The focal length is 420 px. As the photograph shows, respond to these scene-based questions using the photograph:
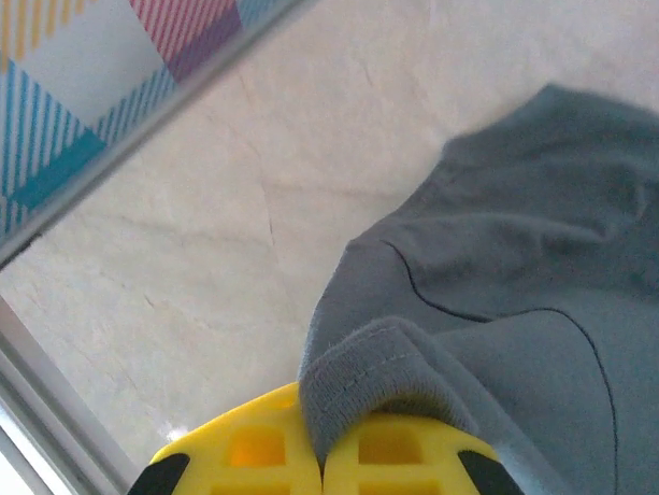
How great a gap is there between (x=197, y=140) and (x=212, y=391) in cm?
19.4

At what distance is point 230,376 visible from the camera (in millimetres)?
297

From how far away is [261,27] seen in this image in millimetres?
393

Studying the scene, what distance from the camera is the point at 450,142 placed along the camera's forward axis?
333 mm

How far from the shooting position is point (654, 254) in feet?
0.95

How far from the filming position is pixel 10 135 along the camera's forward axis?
0.30 metres

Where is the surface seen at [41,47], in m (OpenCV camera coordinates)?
(-0.191, -0.132, 0.272)

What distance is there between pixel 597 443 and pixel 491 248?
0.13 m

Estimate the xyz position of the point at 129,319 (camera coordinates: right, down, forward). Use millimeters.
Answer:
(-148, 53, 306)

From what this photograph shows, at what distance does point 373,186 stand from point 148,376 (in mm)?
216

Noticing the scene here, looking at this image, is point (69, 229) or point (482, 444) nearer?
point (482, 444)

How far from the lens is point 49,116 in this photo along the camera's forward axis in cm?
31.4

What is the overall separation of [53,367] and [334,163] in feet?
0.85

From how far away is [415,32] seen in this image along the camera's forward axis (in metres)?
0.36

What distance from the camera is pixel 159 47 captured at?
1.143 feet

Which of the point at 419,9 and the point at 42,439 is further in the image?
the point at 419,9

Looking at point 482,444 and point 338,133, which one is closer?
point 482,444

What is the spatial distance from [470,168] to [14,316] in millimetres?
363

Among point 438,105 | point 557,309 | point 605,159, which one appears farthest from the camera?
point 438,105

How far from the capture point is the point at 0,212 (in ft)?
1.11

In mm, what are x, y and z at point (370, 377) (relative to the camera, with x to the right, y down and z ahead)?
(7, 22, 71)

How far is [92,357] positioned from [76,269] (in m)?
0.07

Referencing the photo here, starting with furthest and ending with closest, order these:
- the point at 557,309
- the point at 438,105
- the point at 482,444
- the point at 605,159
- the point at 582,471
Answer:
the point at 438,105
the point at 605,159
the point at 557,309
the point at 582,471
the point at 482,444
